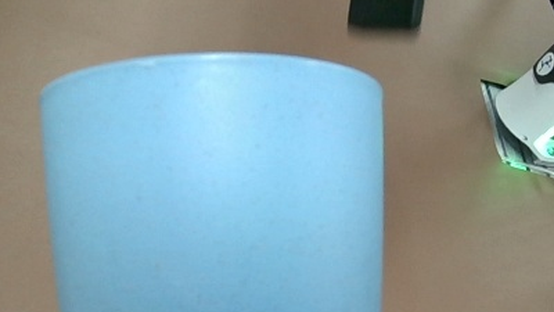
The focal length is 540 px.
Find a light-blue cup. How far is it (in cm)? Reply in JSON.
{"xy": [215, 179], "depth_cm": 9.2}
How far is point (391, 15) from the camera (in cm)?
26.1
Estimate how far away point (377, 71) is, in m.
0.889
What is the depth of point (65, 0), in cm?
74.0
